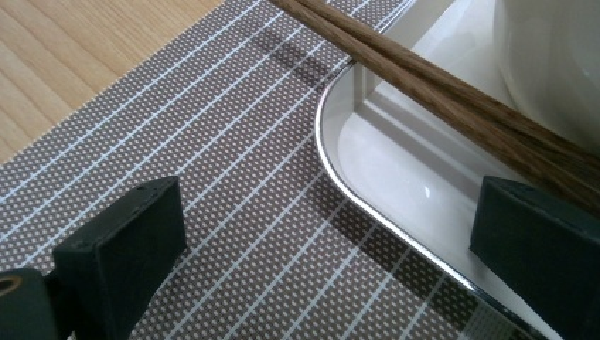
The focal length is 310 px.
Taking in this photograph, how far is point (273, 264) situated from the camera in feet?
0.318

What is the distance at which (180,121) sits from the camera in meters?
0.117

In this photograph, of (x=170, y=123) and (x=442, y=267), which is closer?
(x=442, y=267)

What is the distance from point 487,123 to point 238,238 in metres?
0.083

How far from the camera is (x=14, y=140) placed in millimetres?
115

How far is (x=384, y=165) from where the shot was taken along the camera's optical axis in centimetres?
10.7

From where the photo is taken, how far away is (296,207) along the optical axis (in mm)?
104

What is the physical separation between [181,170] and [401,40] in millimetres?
96

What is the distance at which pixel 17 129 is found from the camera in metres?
0.117

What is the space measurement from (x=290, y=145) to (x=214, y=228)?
0.040 m

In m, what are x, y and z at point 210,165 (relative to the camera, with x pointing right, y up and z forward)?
(-0.032, 0.002, 0.110)

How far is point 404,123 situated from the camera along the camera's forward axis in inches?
4.45

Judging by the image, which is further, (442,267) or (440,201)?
(440,201)

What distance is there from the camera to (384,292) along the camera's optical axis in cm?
9.3

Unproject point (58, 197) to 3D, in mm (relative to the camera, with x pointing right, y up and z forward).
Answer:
(-83, -9, 106)

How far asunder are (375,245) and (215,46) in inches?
4.07

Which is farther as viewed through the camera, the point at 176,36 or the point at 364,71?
the point at 176,36
